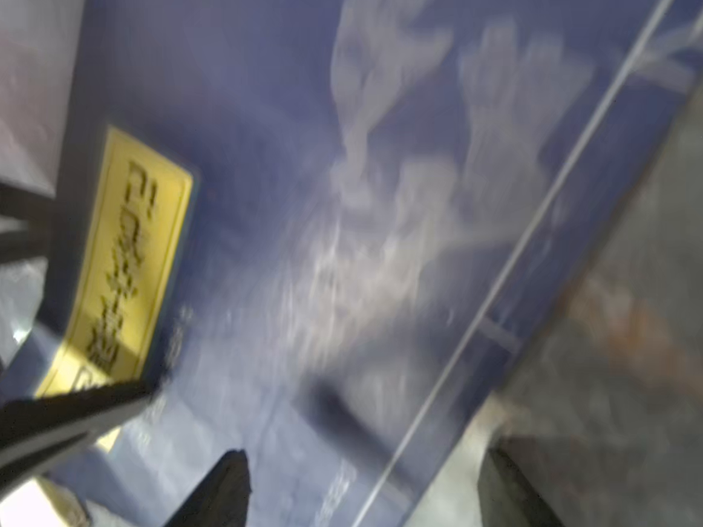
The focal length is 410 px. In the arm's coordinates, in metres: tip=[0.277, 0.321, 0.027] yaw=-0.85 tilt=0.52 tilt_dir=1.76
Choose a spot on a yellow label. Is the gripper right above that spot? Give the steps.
Yellow label: pixel (145, 185)
Going straight down, the gripper lands at: (382, 435)
Offset right in the picture ~ -0.068 m
Offset up in the picture ~ 0.059 m
Picture right, in the arm's axes = (cos(yaw), sin(yaw)) = (cos(-0.85), sin(-0.85)) = (0.660, -0.751)
Picture up, in the arm's axes = (-sin(yaw), cos(yaw)) = (0.751, 0.660)
Move = offset right * picture right + offset up * picture up = -0.068 * (0.660, -0.751) + 0.059 * (0.751, 0.660) = (-0.001, 0.090) m
New position = tip + move = (0.277, 0.321) + (-0.001, 0.090) = (0.276, 0.411) m
Distance to move = sqrt((-0.001)**2 + 0.090**2) = 0.090 m
Lined up (within 0.02 m)? 0.090 >= 0.02, so no
